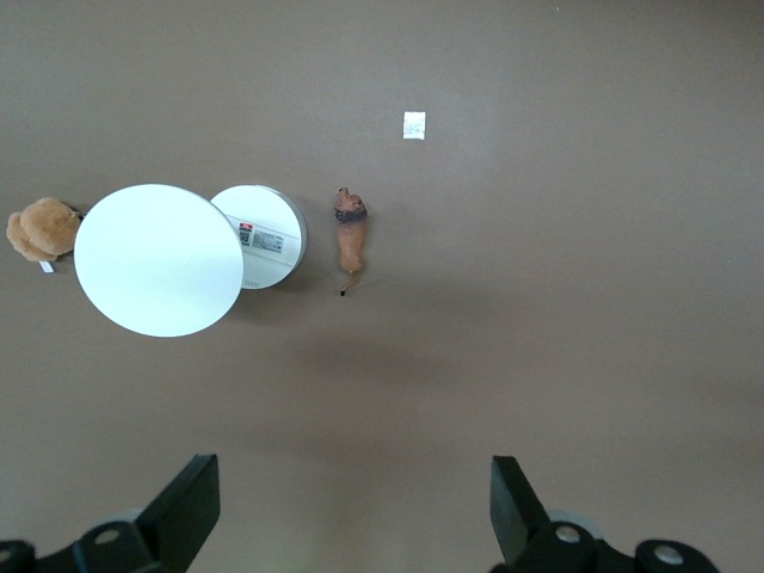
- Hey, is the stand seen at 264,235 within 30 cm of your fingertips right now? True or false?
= False.
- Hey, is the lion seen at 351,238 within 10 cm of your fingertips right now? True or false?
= False.
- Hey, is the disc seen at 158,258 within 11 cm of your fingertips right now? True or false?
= False.
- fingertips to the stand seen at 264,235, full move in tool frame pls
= 12.8 cm to the left; 9.4 cm up; 37.2 cm forward.
